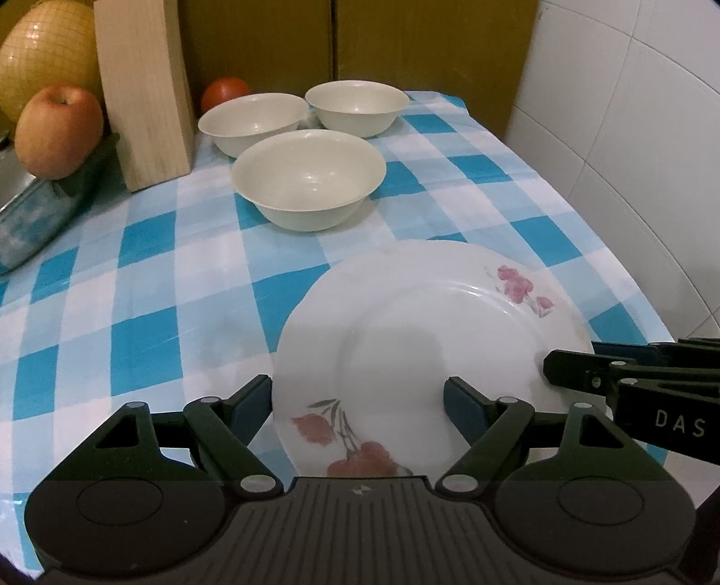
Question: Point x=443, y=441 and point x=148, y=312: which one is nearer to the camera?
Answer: point x=443, y=441

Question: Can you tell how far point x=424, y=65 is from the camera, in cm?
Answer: 45

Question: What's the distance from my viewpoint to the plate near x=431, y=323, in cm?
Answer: 17

